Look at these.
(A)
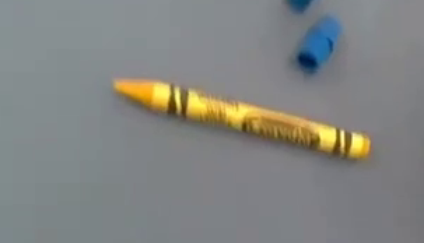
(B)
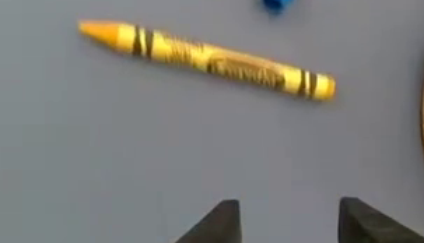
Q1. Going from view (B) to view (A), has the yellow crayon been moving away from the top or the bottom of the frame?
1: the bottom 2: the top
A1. 2

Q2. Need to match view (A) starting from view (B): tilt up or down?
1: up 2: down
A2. 1

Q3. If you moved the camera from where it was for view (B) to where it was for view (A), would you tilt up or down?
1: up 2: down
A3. 1

